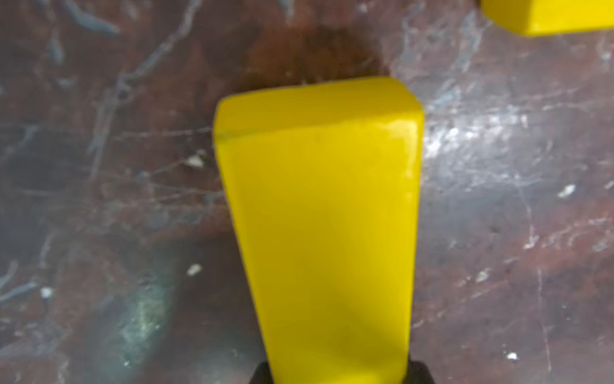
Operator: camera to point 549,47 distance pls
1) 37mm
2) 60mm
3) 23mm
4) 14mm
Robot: 2
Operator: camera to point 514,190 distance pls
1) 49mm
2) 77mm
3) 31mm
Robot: 2
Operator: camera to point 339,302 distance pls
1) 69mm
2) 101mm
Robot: 1
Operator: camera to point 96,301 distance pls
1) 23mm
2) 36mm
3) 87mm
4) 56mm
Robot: 3
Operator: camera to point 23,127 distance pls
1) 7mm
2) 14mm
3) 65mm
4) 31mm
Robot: 3
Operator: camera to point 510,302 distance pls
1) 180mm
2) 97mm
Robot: 2
